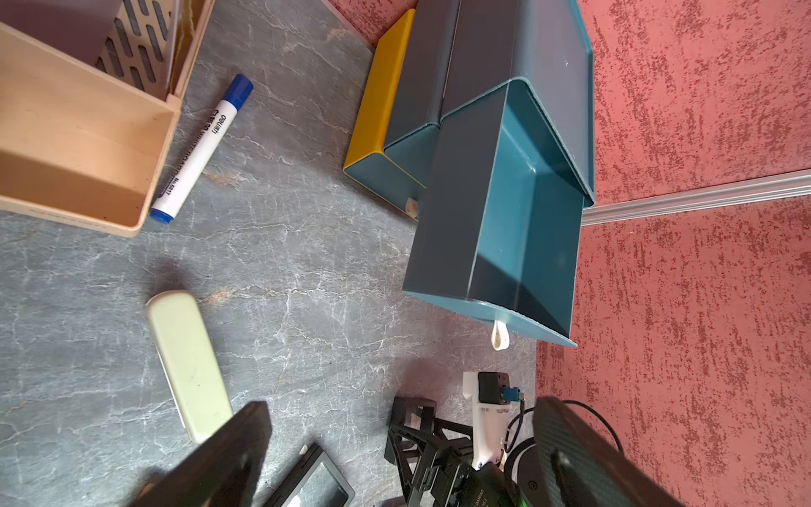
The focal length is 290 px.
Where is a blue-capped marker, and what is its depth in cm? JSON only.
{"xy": [167, 205], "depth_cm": 21.9}
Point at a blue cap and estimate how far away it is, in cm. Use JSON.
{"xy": [240, 88], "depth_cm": 26.3}
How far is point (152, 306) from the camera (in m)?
0.193
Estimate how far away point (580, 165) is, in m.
0.290
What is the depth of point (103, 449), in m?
0.196
